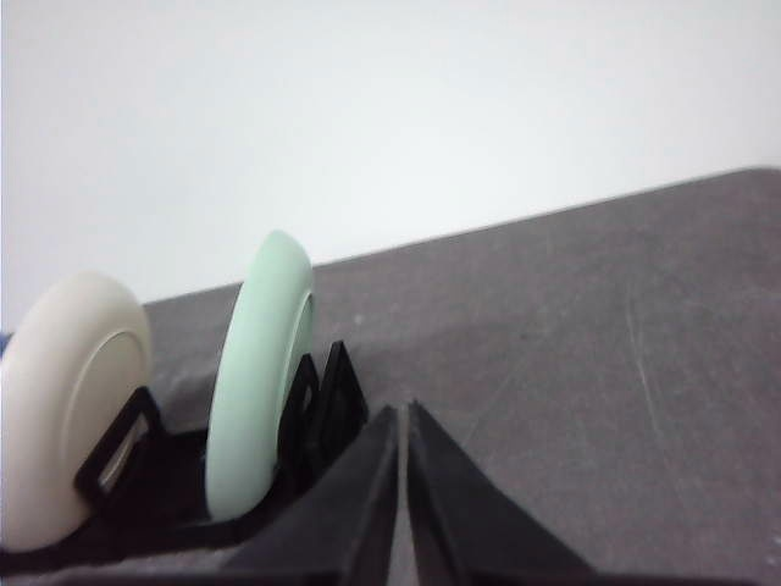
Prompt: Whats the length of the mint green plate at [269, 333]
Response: 17.6 cm

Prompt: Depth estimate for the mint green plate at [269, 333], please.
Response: 30.8 cm

